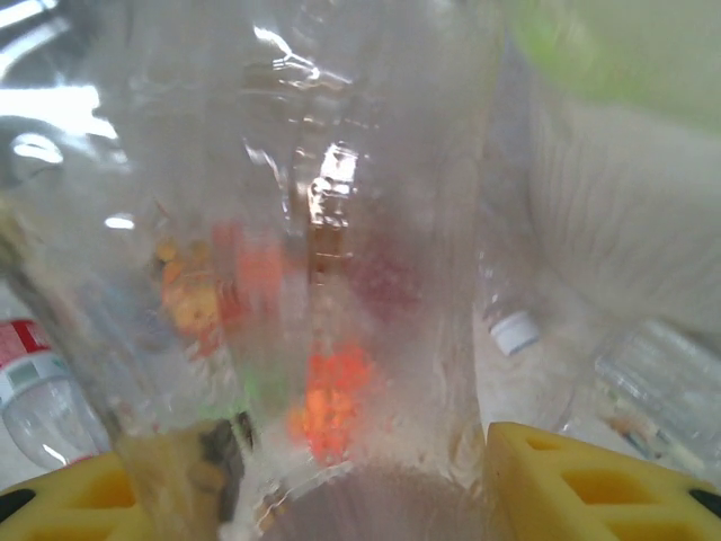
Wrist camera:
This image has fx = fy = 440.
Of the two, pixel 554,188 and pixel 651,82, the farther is pixel 554,188.
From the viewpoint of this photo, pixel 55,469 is 17 inches away.
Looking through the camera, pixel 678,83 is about 5 inches away.
